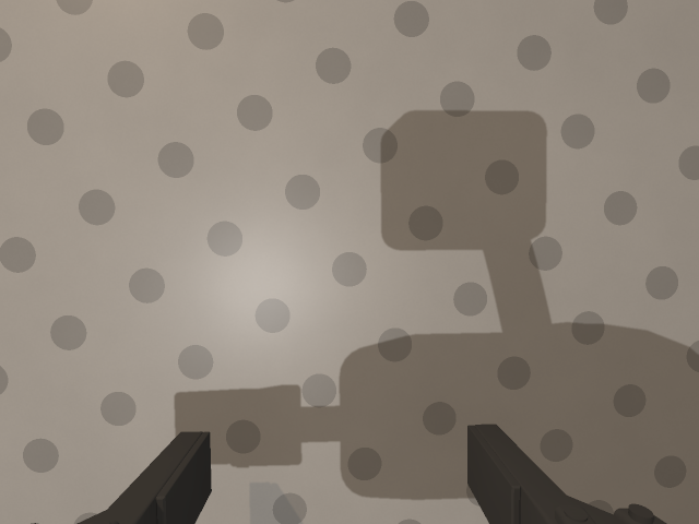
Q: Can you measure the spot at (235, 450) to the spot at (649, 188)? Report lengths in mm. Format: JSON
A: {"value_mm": 199}
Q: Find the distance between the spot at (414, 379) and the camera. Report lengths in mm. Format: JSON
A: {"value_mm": 151}
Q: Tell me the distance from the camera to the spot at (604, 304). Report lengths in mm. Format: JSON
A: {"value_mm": 153}
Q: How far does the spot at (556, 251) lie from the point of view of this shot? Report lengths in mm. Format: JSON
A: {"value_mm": 151}
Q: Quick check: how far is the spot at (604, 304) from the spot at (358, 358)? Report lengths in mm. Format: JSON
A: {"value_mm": 104}
